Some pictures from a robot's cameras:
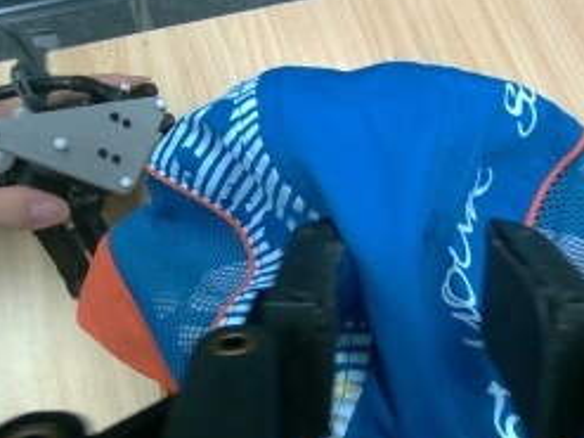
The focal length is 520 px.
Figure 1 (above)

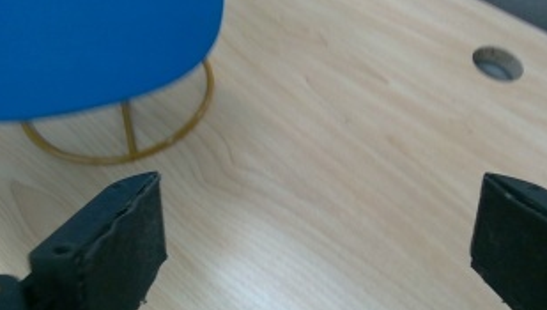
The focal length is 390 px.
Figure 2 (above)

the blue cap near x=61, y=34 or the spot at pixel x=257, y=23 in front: the blue cap near x=61, y=34
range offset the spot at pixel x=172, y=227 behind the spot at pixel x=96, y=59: 11 cm
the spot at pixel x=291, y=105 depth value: 33 cm
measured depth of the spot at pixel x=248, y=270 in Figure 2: 25 cm
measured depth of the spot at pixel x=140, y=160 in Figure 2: 30 cm
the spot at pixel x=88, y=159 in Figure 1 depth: 28 cm
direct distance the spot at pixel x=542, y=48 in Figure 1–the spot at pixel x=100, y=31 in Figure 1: 106 cm
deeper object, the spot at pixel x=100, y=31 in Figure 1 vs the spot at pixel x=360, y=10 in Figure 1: the spot at pixel x=100, y=31 in Figure 1
